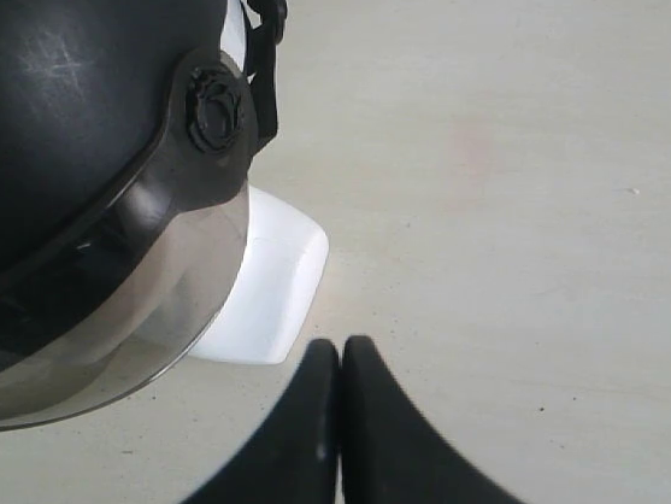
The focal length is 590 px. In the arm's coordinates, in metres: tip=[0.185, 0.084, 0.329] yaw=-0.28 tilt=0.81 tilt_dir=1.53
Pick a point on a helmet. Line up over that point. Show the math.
Helmet: at (66, 115)
Where the gripper would land: (442, 461)
Gap right in the image: about -0.090 m
Gap up in the image: about 0.084 m
Image right, in the arm's axes = (cos(yaw), sin(yaw)) = (cos(-0.28), sin(-0.28)) = (0.961, -0.276)
Image up, in the arm's axes = (-sin(yaw), cos(yaw)) = (0.276, 0.961)
Move = gap right * image right + gap up * image up = -0.090 * (0.961, -0.276) + 0.084 * (0.276, 0.961) = (-0.063, 0.106) m
Target = tip + move = (0.185, 0.084) + (-0.063, 0.106) = (0.122, 0.190) m
Length of the move = sqrt((-0.063)^2 + 0.106^2) = 0.123 m
Lined up already (within 0.02 m)? 0.123 >= 0.02, so no
